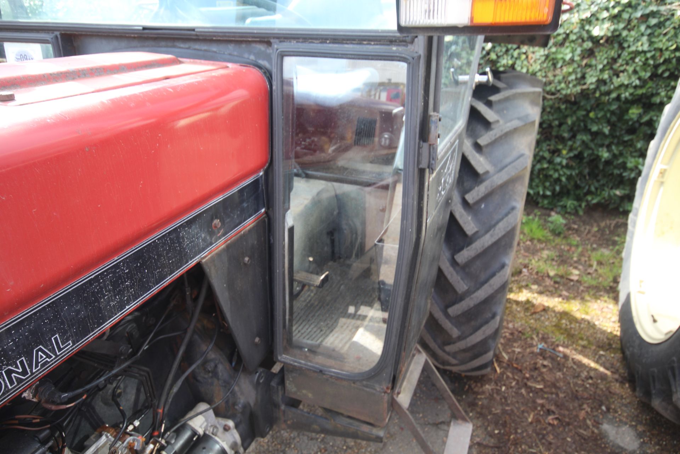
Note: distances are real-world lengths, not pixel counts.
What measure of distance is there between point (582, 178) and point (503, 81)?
2075 mm

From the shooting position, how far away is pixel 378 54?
1.09 meters

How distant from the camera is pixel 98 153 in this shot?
840 millimetres

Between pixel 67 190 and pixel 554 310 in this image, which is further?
pixel 554 310

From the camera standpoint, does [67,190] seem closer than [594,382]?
Yes

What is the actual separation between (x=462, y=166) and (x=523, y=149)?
0.25 meters

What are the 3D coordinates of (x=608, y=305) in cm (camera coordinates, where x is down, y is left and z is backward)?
(45, -156, -283)

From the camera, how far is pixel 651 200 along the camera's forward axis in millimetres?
2455

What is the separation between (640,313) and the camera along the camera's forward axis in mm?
2277

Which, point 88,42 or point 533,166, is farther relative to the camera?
point 533,166

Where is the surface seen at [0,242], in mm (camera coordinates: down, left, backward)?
(23, 488, -700)

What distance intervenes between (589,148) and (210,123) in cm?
348

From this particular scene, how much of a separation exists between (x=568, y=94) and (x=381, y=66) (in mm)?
2983

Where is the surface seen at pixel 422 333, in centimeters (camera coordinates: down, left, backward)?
(43, -34, -198)

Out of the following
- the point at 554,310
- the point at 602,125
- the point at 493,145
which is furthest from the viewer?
the point at 602,125

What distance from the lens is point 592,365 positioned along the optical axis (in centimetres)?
237

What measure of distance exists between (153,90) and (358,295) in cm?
80

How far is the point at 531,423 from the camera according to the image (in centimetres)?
207

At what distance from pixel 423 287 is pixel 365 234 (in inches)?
11.9

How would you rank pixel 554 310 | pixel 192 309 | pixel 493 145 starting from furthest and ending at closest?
pixel 554 310
pixel 493 145
pixel 192 309

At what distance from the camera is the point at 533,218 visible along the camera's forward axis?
385 centimetres

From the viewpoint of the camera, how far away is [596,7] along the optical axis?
339 cm

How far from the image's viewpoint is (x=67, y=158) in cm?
79
